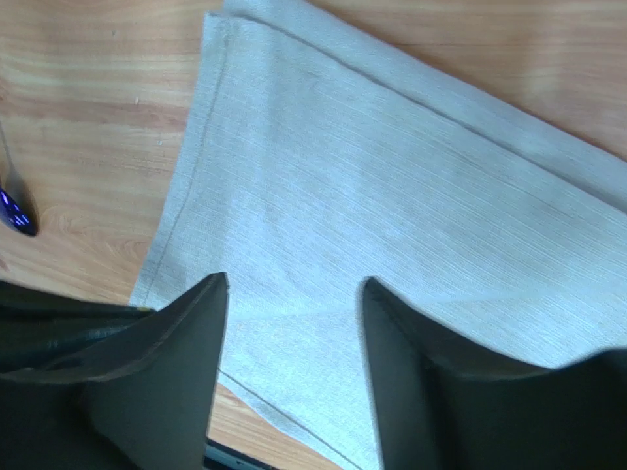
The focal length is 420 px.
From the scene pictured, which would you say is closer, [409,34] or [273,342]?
[409,34]

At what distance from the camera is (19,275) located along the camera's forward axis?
371 millimetres

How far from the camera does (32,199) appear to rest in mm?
318

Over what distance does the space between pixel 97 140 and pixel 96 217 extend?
2.35 inches

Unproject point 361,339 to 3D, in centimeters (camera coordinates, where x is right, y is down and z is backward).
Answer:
(2.8, 6.1, -24.8)

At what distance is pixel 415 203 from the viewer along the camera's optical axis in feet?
0.668

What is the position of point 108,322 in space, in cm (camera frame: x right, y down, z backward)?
(-9.9, 4.2, -19.8)

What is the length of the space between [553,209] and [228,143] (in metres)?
0.160

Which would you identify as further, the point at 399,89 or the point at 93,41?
the point at 93,41

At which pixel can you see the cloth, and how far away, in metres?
(431,196), 0.199 metres

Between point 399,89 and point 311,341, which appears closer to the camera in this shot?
point 399,89

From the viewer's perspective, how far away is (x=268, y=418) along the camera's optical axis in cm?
30.9

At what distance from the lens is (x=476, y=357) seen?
0.076m

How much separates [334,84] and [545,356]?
16.6cm

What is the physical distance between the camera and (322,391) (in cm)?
27.8

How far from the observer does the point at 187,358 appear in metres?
0.090

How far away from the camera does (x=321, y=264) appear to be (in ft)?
0.781

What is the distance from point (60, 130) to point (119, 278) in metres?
0.114
